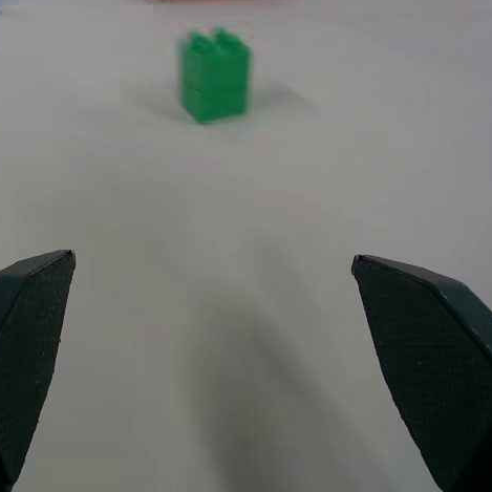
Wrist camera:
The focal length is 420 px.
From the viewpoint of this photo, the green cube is 24.4 centimeters away.
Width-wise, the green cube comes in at 4.6 centimeters.
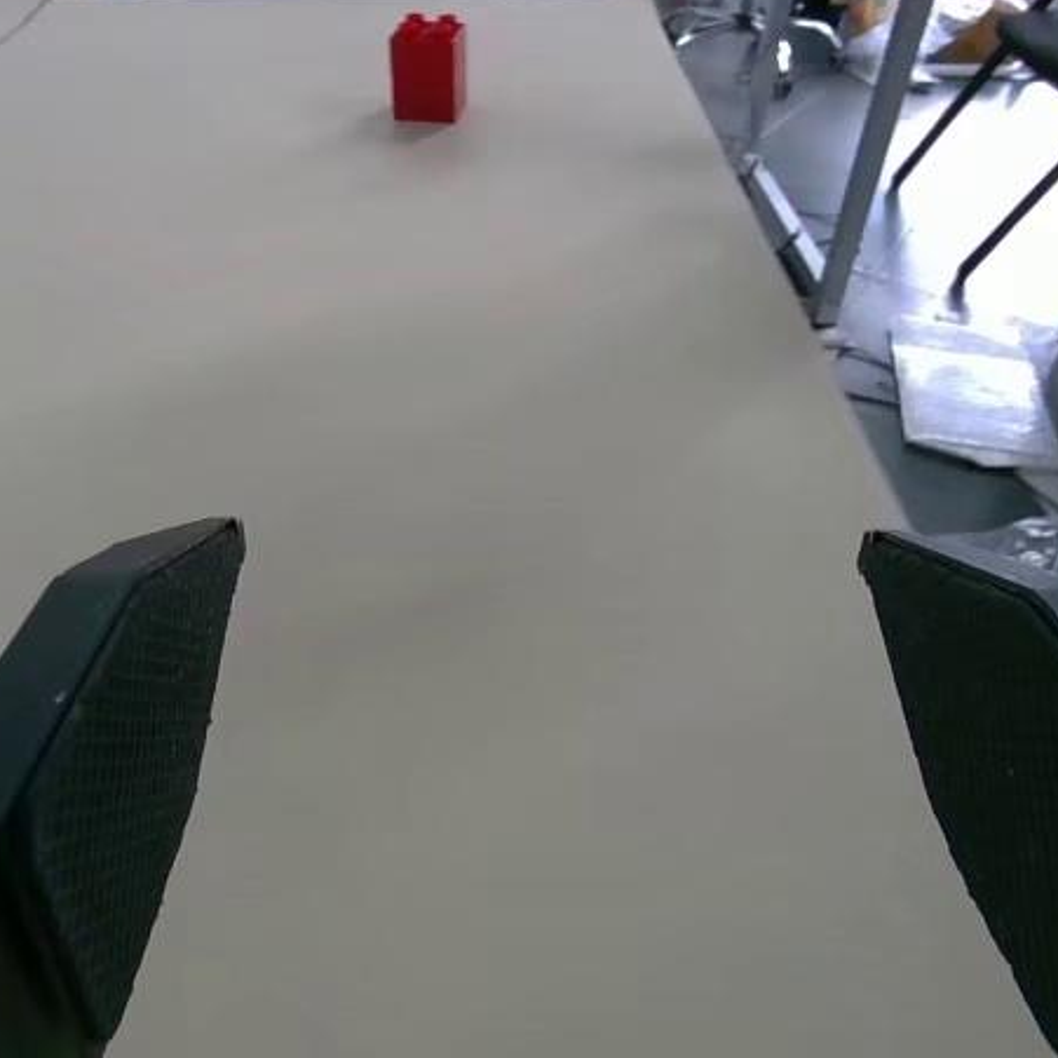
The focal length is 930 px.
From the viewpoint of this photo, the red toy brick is 46.2 centimeters away.
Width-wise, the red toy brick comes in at 3.7 centimeters.
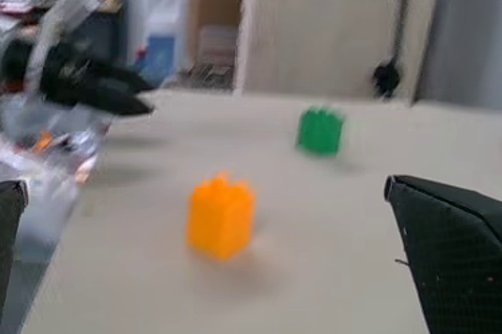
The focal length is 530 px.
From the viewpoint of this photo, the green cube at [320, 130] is 54.0 centimeters away.
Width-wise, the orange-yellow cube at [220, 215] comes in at 4.3 centimeters.
